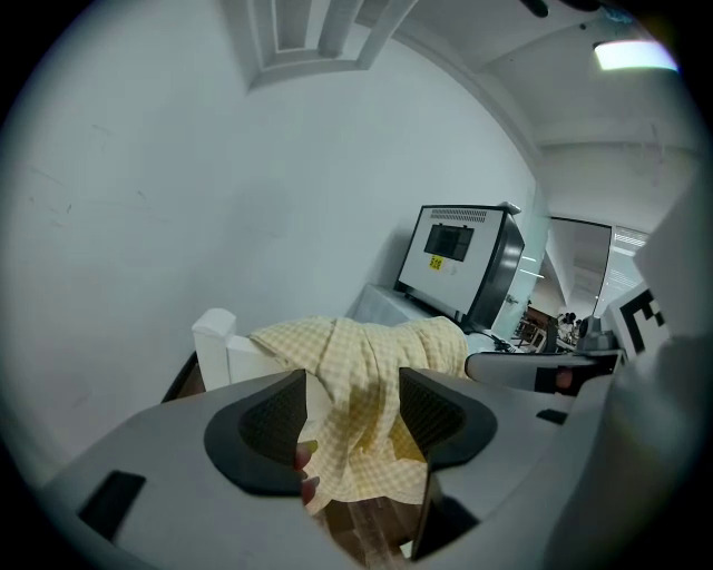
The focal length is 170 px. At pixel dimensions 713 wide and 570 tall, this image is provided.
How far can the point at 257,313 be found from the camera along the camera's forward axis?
82.9cm

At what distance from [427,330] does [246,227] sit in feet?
2.813

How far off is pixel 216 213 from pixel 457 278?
3.551 ft

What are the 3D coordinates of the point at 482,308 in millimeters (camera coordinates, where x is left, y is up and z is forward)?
(-489, -86, 550)

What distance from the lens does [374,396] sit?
10.7cm

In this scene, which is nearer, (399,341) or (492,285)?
(399,341)

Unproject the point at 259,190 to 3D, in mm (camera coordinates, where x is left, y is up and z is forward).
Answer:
(444, 445, 658)

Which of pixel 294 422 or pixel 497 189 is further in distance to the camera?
pixel 497 189

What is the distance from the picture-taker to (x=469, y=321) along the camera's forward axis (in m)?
0.530

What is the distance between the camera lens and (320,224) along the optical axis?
0.789m

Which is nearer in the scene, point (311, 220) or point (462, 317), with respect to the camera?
point (462, 317)

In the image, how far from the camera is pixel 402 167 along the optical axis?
80.1cm

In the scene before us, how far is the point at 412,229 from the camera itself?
0.932 m

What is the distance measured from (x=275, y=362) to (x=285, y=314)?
816 millimetres

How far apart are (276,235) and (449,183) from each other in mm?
1081

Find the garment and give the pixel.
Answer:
(367,373)

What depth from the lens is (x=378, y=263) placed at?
939 mm

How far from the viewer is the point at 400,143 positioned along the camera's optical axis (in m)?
0.752
